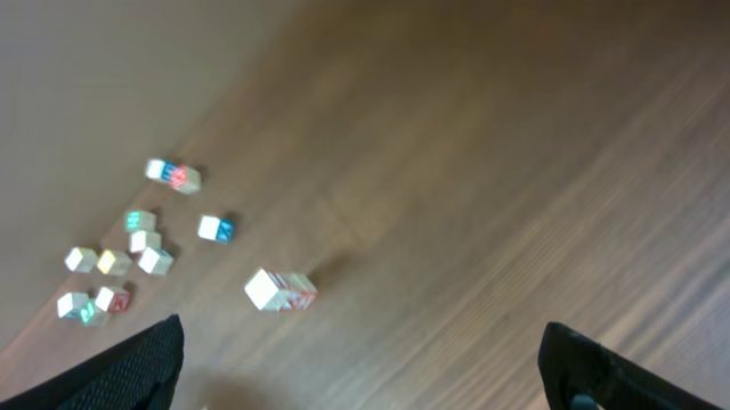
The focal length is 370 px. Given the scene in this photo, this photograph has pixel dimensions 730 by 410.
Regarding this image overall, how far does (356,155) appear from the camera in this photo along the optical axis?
49.3 centimetres

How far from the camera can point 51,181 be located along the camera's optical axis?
1.788 feet

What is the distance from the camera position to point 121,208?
64.6 centimetres

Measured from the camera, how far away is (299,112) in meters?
0.553

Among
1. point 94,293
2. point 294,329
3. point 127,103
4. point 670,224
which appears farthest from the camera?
point 94,293

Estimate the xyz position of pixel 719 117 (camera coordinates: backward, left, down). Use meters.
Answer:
(-0.352, -0.343, -0.083)

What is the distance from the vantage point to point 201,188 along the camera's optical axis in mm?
584

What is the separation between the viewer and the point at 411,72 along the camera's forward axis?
1.638 ft

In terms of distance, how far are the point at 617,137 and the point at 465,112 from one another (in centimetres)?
16.2

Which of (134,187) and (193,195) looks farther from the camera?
(134,187)

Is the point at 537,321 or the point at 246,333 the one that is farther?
the point at 246,333

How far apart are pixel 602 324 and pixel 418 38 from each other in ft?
1.345

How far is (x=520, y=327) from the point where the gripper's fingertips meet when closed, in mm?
325

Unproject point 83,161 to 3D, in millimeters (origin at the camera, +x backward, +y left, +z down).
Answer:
(-557, 423, -65)

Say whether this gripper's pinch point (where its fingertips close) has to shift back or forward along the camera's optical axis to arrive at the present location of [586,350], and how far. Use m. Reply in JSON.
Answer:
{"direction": "back", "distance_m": 0.018}

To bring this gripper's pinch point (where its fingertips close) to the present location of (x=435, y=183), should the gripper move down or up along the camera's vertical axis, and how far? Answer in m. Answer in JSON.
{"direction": "up", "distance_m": 0.059}

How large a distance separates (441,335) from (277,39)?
526 mm

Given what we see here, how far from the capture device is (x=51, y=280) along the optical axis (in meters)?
0.648

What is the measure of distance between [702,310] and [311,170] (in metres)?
0.436

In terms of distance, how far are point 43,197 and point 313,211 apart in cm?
42.0

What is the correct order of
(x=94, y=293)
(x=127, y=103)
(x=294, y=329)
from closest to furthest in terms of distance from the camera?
1. (x=294, y=329)
2. (x=127, y=103)
3. (x=94, y=293)

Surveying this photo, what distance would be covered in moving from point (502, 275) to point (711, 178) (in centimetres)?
20.9

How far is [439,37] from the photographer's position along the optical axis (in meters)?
0.498

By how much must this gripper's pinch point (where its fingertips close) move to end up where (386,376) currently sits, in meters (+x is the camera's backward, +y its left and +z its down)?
(-0.304, -0.027, 0.152)

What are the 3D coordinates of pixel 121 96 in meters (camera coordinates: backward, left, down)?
(-0.532, 0.348, -0.157)

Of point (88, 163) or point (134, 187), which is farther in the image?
point (134, 187)

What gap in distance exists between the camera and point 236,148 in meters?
0.581
